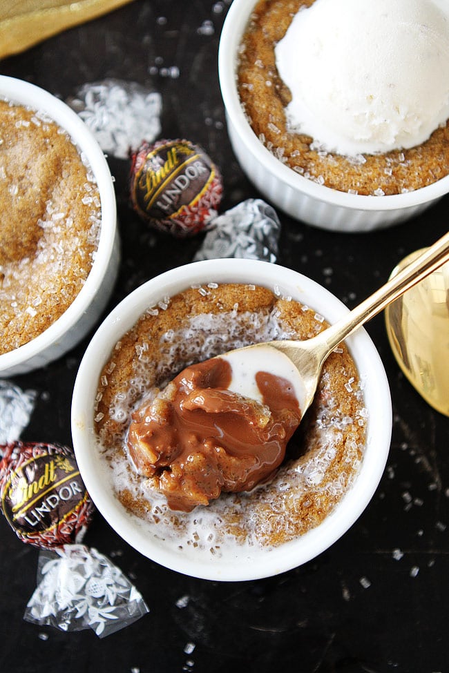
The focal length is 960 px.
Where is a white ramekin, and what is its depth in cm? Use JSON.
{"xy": [232, 560], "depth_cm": 25.4}
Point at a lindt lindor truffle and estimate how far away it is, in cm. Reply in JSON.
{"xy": [175, 186], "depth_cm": 28.2}
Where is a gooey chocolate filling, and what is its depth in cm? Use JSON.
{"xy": [211, 434], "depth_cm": 25.2}
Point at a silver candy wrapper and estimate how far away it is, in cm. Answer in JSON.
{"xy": [83, 593], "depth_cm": 29.0}
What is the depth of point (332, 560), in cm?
29.4
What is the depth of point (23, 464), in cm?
27.7
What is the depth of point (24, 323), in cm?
26.6
